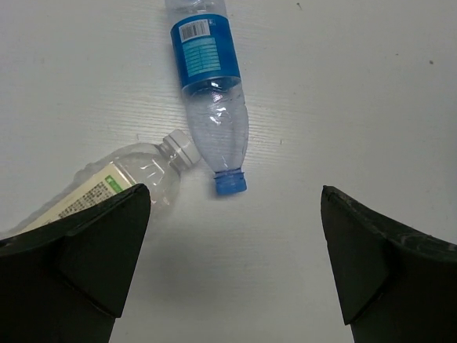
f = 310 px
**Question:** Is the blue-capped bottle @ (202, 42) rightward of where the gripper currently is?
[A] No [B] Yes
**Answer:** A

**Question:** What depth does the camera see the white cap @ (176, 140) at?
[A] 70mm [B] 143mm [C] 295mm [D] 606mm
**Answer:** C

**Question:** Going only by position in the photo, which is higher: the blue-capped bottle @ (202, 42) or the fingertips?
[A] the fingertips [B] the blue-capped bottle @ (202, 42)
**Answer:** B

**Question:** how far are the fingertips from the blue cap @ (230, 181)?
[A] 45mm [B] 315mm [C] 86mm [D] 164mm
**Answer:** D

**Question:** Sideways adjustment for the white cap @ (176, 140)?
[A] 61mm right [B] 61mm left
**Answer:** B

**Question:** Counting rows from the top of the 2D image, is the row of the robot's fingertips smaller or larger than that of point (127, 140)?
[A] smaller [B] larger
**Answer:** B

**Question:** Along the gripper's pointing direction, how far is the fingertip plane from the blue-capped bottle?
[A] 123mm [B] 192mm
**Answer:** B

